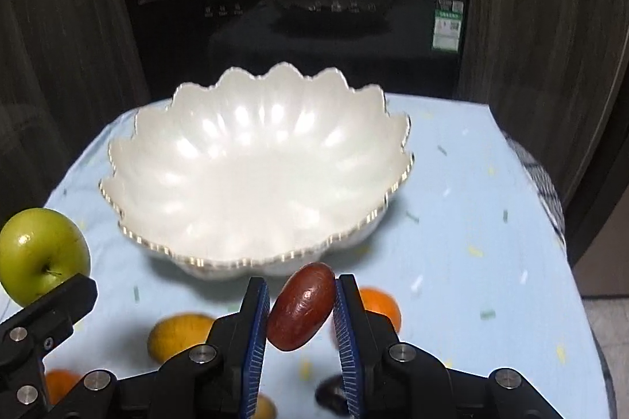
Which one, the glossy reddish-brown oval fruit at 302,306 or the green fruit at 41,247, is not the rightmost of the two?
the green fruit

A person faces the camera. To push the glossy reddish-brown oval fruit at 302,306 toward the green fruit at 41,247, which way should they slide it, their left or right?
right

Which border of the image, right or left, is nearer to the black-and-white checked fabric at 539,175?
right

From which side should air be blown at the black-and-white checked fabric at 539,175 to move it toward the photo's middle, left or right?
right

